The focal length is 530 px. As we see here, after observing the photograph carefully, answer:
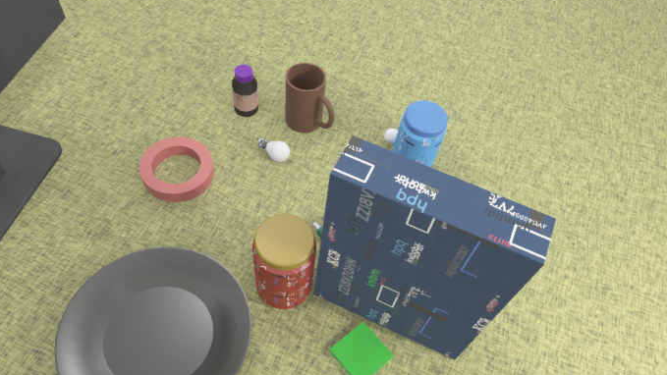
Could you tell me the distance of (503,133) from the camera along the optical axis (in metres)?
0.98

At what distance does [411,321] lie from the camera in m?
0.69

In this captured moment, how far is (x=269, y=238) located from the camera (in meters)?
0.66

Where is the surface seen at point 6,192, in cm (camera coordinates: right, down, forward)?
(-49.5, 0.8, 80.7)

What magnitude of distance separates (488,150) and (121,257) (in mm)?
635

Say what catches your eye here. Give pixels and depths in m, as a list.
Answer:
- jar (284, 260): 0.641 m
- bulb (275, 149): 0.872 m
- box (423, 247): 0.550 m

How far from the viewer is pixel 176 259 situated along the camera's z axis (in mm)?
759

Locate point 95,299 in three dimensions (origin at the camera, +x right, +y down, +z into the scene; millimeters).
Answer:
(-324, 153, 719)

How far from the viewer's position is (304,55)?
105.2 cm

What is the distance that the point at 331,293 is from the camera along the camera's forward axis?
0.73 metres

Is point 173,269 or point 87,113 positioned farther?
point 87,113

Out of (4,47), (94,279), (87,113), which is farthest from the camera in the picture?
(87,113)

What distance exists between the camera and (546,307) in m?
0.79

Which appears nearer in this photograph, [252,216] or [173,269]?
[173,269]

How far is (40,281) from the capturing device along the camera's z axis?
2.436 feet

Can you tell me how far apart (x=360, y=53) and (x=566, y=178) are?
457mm

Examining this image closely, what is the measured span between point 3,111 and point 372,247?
70.8 cm

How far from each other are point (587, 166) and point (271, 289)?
621mm
